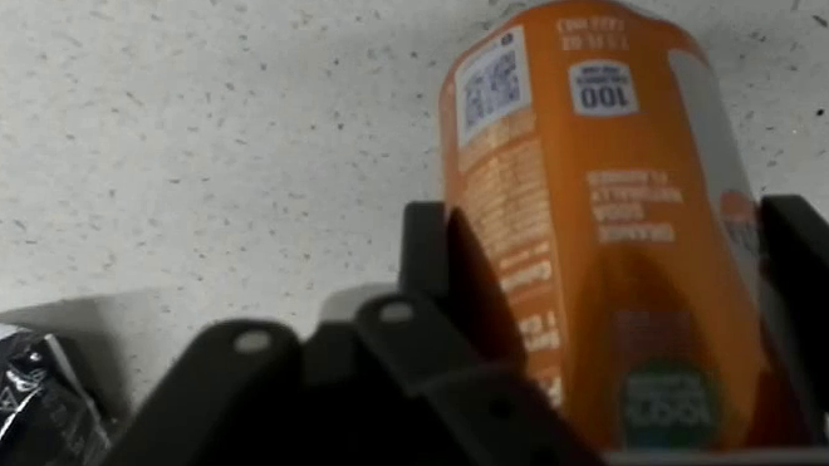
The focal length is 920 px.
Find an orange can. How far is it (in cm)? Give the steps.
Pixel: (618, 211)
Edge pixels: (475, 258), (754, 207)
Span in the image = √((754 − 475)² + (258 − 207)²) = 284 px
Real span ≈ 4.6 cm
Depth = focal length × real span ÷ span in the image = 920 × 4.6 ÷ 284 = 14.9 cm
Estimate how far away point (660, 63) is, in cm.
15.9
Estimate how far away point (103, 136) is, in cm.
27.9
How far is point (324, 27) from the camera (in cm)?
25.6
